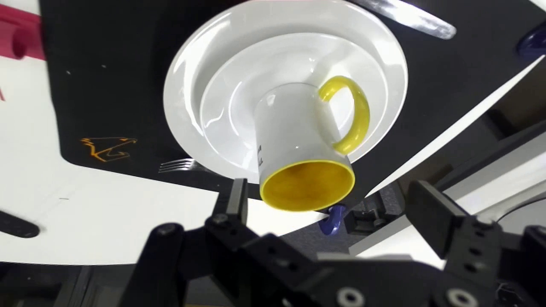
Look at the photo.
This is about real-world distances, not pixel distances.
Straight-line distance, pixel (300, 171) to pixel (160, 30): 18.4 cm.
The straight-line distance between pixel (449, 119) and pixel (191, 57) is 30.6 cm.
Straight-line distance, pixel (45, 211) to pixel (69, 102): 26.4 cm.
Pixel (191, 57) is at a depth of 24.5 cm.
